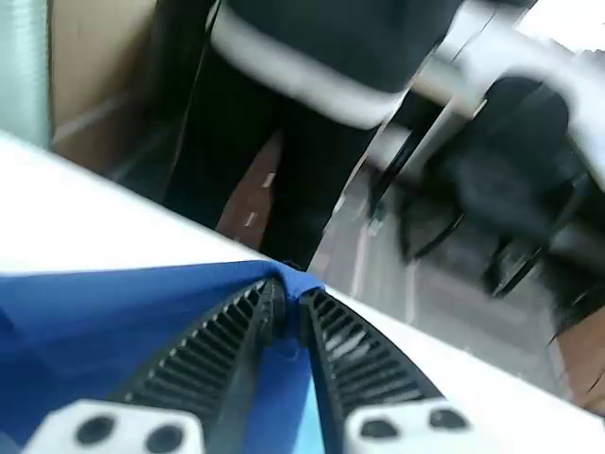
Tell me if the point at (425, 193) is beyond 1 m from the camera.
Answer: Yes.
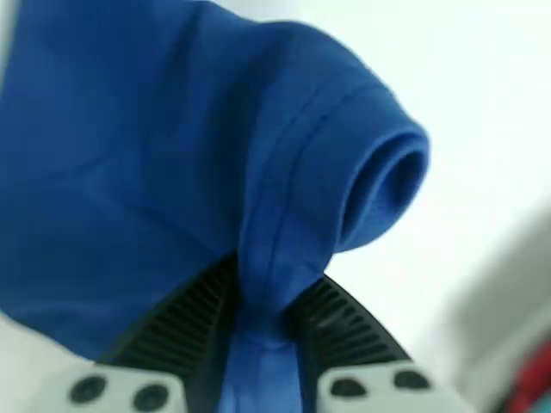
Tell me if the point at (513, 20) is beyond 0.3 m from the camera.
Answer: No.
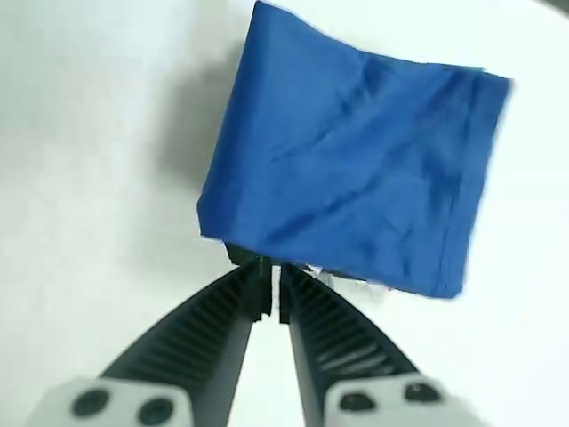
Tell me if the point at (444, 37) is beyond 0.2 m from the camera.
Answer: Yes.
